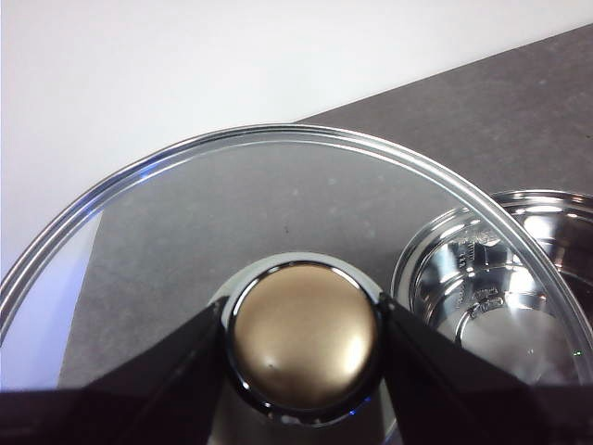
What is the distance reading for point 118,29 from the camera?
0.66 metres

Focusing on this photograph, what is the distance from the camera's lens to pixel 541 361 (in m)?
0.38

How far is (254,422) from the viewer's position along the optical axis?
0.352 feet

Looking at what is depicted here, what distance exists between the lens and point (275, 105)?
801mm

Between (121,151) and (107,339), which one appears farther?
(121,151)

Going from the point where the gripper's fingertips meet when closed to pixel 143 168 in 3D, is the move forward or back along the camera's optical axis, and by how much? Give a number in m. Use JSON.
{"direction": "forward", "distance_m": 0.032}

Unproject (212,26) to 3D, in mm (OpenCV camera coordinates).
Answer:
(-147, -319, 684)

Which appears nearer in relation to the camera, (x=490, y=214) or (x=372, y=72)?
(x=490, y=214)

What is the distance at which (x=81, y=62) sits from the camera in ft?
2.23

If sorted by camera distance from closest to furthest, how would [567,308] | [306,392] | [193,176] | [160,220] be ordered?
1. [306,392]
2. [567,308]
3. [160,220]
4. [193,176]

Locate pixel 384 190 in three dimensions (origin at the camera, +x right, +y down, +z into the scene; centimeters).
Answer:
(12.4, -5.1, 64.9)

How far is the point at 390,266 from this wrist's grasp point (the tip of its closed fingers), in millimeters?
420

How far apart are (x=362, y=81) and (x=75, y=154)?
55.5 cm

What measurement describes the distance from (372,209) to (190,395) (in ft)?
1.80

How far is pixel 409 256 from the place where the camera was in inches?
15.18

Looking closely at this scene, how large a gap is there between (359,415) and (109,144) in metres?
0.81

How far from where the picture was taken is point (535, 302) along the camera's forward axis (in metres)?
0.40

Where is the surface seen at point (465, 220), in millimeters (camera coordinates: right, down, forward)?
(149, -3, 387)

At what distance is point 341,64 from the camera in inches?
30.27

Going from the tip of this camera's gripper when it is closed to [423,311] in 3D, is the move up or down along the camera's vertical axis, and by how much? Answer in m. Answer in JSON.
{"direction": "down", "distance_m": 0.055}

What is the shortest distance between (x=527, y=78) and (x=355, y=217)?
17.33 inches

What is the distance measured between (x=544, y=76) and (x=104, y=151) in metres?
0.82

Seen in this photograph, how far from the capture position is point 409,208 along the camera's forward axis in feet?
1.99

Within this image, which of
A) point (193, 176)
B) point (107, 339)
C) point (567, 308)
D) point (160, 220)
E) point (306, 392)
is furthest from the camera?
point (193, 176)

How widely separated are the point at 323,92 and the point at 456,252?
501mm

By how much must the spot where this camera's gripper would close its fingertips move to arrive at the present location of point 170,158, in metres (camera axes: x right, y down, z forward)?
(-0.053, -0.053, 0.036)

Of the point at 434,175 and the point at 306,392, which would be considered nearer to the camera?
the point at 306,392
